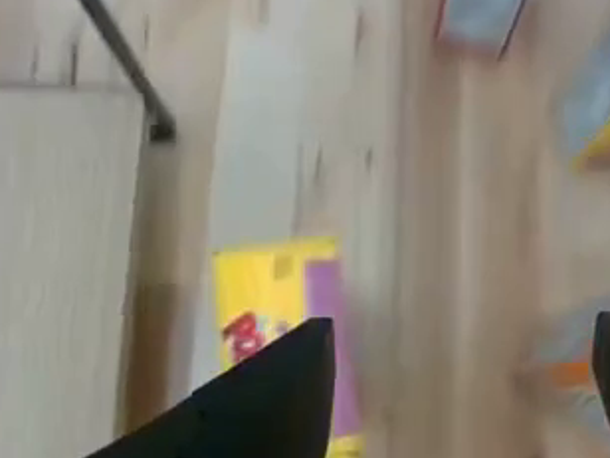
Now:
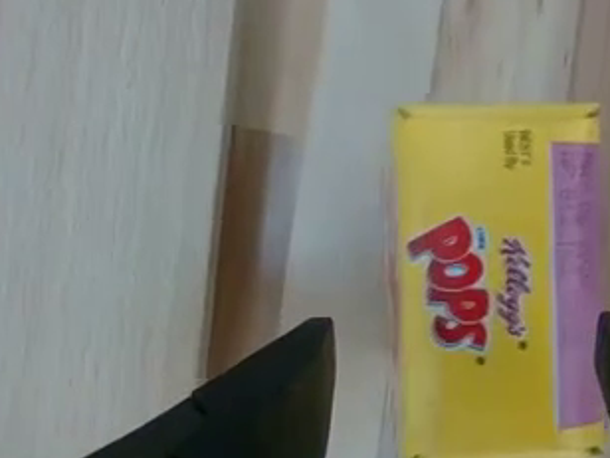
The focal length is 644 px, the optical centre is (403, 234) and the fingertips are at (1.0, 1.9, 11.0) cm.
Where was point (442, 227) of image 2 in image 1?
[240, 318]
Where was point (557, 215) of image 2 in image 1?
[310, 303]
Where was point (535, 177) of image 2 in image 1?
[295, 282]
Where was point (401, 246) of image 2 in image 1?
[218, 334]
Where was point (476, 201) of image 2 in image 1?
[259, 300]
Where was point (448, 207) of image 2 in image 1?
[242, 305]
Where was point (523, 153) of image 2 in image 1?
[288, 269]
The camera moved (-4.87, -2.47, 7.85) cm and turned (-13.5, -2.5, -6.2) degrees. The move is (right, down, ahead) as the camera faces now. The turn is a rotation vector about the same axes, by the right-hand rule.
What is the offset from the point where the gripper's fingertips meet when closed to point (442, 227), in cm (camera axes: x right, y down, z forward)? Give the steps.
In image 1: (240, 318)
Lens distortion: small
With the camera's turn undone = (240, 318) rotated by (13.5, 2.5, 6.2) degrees = (270, 149)
Parallax in x = 270 − 442 = -172 px
Pixels from centre = 270 − 403 = -133 px
Depth = (focal length × move right − pixels from centre × move ahead) / parallax = (644 × (-4.87) − (-133) × 7.85) / (-172) = (-3136.28 − (-1044.05)) / (-172) = -2092.23 / (-172) = 12.2 cm
Right of the camera = (x − centre x) × depth / focal length = (442 − 403) × 12.2 / 644 = 0.7 cm
Down from the camera = (y − centre y) × depth / focal length = (227 − 234) × 12.2 / 644 = -0.1 cm
Offset = (right, down, depth) − fingertips = (0.7, -0.1, 12.2) − (1.0, 1.9, 11.0) = (-0.3, -2.0, 1.2) cm
Would closing now pinch that exact spot? no
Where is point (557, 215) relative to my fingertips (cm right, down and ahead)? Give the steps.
In image 1: (310, 303)
Lens distortion: small
With the camera's turn undone = (310, 303) rotated by (13.5, 2.5, 6.2) degrees = (340, 142)
Parallax in x = 340 − 557 = -217 px
Pixels from centre = 340 − 403 = -63 px
Depth = (focal length × move right − pixels from centre × move ahead) / parallax = (644 × (-4.87) − (-63) × 7.85) / (-217) = (-3136.28 − (-494.55)) / (-217) = -2641.73 / (-217) = 12.2 cm
Right of the camera = (x − centre x) × depth / focal length = (557 − 403) × 12.2 / 644 = 2.9 cm
Down from the camera = (y − centre y) × depth / focal length = (215 − 234) × 12.2 / 644 = -0.4 cm
Offset = (right, down, depth) − fingertips = (2.9, -0.4, 12.2) − (1.0, 1.9, 11.0) = (1.9, -2.3, 1.2) cm
Would closing now pinch that exact spot? no
